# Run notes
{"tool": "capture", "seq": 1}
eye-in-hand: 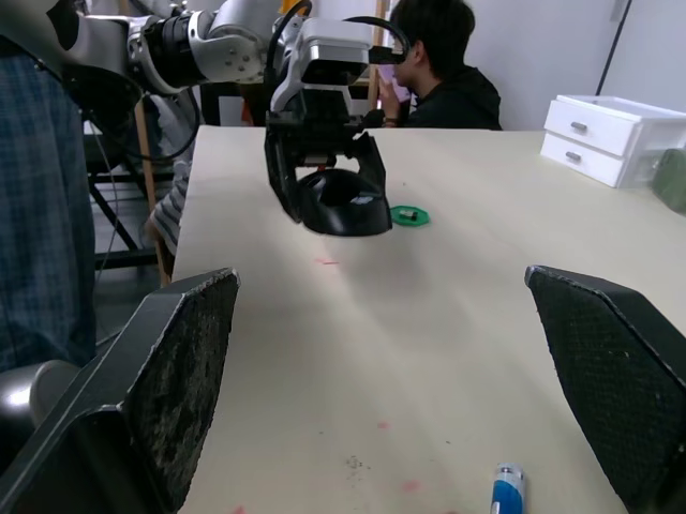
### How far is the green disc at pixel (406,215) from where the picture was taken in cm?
Roughly 46.9 cm

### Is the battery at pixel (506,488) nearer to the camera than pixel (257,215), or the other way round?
The battery at pixel (506,488)

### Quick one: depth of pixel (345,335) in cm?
Roughly 28.8 cm

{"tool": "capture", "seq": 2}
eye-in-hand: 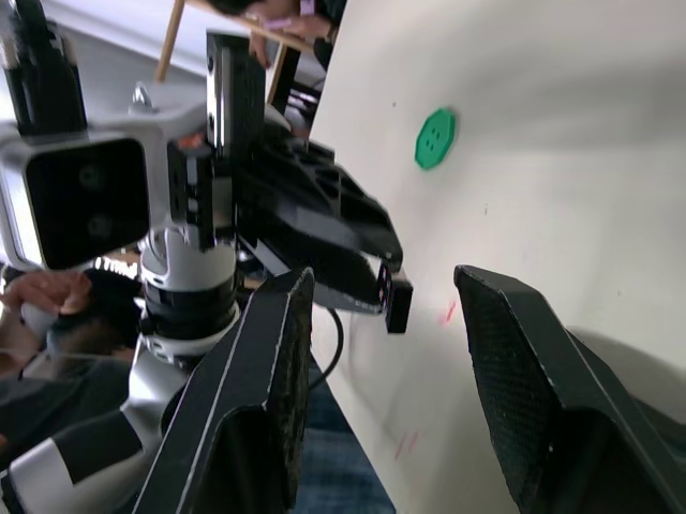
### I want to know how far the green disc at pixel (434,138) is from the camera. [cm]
Roughly 33.1 cm

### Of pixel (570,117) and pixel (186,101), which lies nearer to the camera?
Pixel (186,101)

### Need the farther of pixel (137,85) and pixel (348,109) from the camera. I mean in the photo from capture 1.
Pixel (137,85)

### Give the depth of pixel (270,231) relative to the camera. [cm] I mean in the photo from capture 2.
Roughly 15.8 cm

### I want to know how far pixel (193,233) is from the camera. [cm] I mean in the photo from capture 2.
Roughly 16.1 cm

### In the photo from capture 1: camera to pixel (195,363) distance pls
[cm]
Roughly 7.3 cm

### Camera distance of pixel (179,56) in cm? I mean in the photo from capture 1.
Roughly 35.2 cm

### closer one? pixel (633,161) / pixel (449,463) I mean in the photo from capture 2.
Pixel (633,161)

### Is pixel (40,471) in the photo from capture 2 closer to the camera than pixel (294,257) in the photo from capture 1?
Yes

